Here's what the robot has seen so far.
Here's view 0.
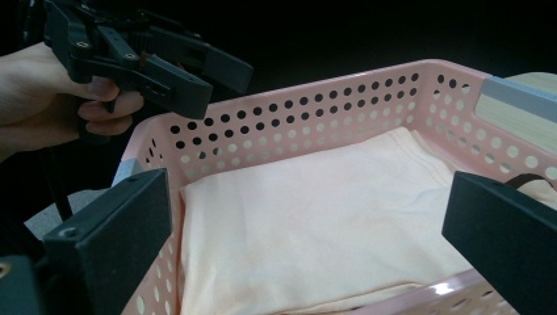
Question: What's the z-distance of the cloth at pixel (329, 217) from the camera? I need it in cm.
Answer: 23.2 cm from the camera.

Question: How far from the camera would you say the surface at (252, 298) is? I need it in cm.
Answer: About 17.4 cm from the camera.

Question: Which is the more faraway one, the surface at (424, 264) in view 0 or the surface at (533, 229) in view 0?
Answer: I think the surface at (424, 264) in view 0.

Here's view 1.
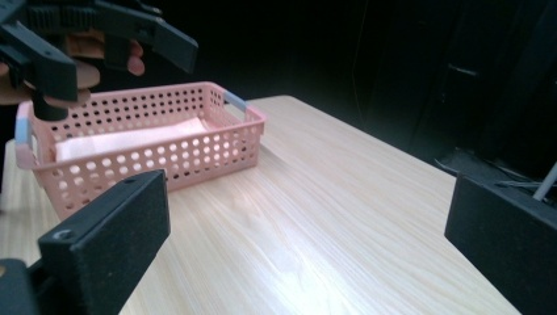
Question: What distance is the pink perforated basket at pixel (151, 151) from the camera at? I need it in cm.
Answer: 34.8 cm, roughly.

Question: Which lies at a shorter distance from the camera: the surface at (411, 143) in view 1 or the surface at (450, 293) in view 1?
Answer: The surface at (450, 293) in view 1, I think.

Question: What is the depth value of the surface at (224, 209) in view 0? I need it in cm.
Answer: Its depth is about 25.0 cm.

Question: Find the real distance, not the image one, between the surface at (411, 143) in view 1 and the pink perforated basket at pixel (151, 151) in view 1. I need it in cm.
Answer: Approximately 162.5 cm.

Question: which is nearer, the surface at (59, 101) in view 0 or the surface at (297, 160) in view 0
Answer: It's the surface at (59, 101) in view 0.

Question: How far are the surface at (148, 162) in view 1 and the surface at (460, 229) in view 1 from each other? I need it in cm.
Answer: It's about 34.8 cm.

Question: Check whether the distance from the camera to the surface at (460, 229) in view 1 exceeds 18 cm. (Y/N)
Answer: N.

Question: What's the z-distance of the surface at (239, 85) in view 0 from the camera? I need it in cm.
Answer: That's 23.9 cm.

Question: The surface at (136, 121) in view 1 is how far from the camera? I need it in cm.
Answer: Looks like 51.2 cm.

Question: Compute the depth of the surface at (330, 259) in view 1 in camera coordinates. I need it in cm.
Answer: About 31.7 cm from the camera.

